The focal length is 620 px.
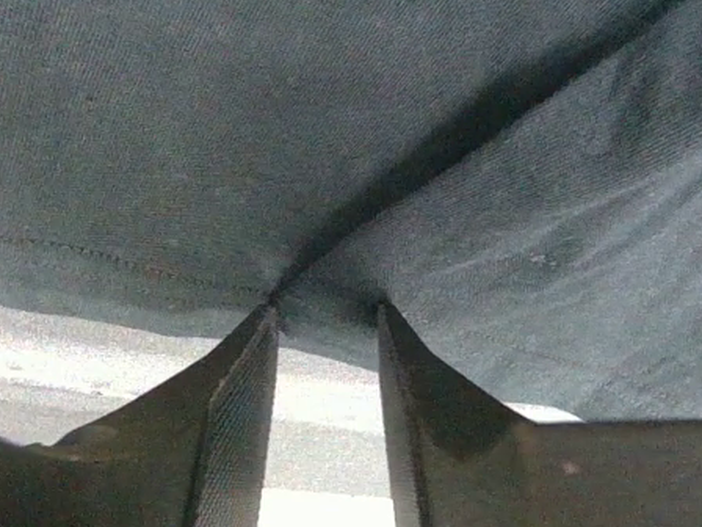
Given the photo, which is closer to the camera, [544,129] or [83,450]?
[83,450]

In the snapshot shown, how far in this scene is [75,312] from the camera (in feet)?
0.50

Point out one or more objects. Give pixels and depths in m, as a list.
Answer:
- shirt (315, 65): 0.107 m

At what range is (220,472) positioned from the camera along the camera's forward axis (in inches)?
3.32

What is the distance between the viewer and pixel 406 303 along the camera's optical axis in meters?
0.16

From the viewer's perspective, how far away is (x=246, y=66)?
106 mm

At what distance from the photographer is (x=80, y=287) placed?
0.14m

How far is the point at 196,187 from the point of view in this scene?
4.93 inches

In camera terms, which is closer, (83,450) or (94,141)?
(83,450)

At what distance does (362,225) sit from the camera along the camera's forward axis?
13.8 centimetres

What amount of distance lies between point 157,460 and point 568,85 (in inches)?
3.67

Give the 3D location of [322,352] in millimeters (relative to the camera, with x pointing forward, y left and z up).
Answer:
(173, 8, -24)

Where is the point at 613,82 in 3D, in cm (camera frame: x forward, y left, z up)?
(11.4, -4.9, 3.4)

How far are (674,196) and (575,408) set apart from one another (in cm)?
10.1

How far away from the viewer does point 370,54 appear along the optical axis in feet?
0.35

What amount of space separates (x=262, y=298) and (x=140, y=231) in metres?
0.04

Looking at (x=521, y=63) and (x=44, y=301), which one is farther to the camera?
(x=44, y=301)

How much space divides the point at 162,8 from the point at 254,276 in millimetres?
68
